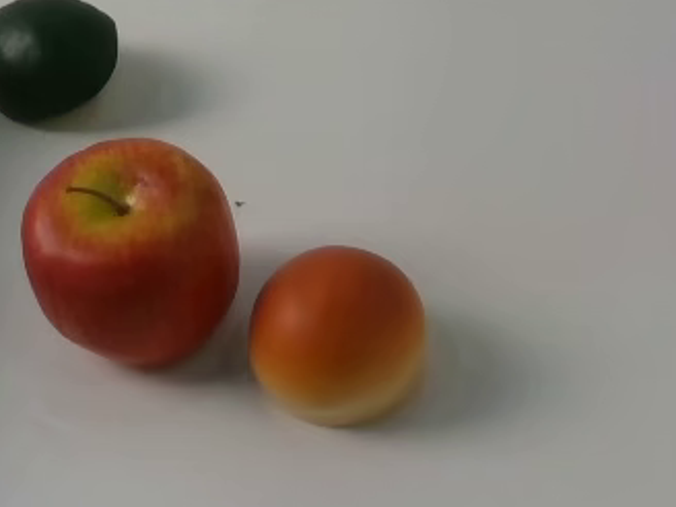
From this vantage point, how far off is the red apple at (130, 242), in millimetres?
Around 442 millimetres.
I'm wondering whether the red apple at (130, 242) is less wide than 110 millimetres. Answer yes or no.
Yes.
